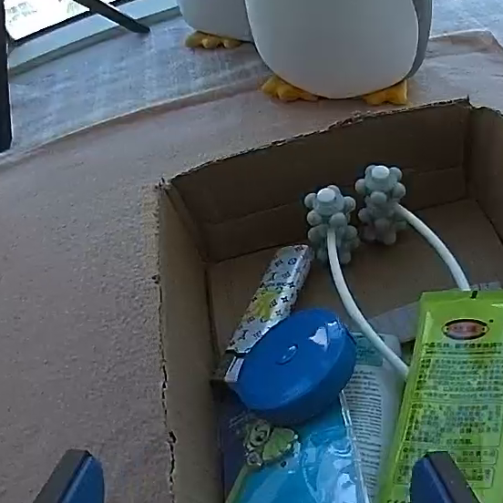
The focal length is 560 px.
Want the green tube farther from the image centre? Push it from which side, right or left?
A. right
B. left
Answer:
B
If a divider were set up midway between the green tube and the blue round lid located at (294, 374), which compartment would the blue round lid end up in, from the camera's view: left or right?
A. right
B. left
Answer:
B
